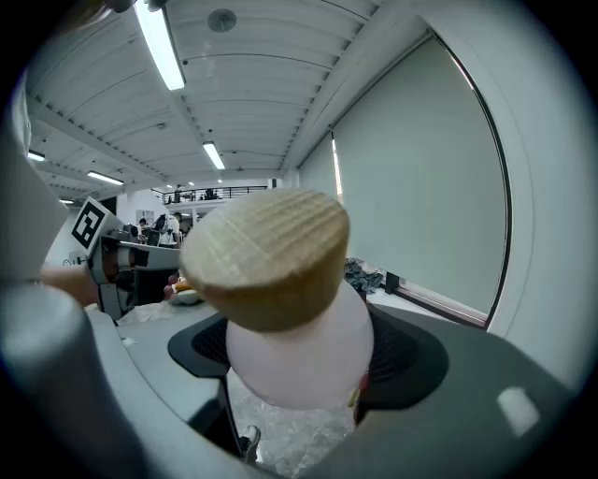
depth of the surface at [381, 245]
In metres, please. 1.28 meters.
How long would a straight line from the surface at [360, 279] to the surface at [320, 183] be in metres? 1.77 meters.
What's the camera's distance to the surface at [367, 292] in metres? 1.30 meters.
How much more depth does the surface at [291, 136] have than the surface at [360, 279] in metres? 1.22 meters.
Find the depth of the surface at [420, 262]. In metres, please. 0.88 meters.
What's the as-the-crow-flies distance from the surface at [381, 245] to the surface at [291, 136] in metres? 2.76 meters.
